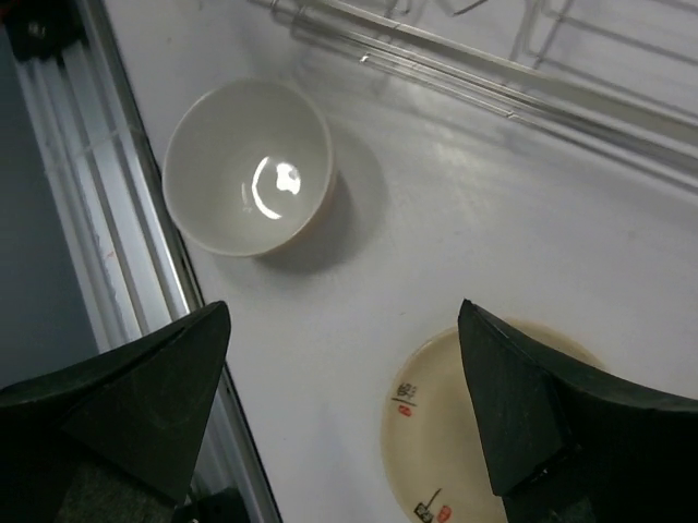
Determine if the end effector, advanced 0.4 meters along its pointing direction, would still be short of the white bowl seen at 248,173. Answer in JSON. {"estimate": false}
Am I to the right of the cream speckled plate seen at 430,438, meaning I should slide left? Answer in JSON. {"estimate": false}
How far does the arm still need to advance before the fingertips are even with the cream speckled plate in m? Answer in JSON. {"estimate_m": 0.009}
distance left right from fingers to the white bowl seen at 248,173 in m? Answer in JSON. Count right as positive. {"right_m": -0.083}
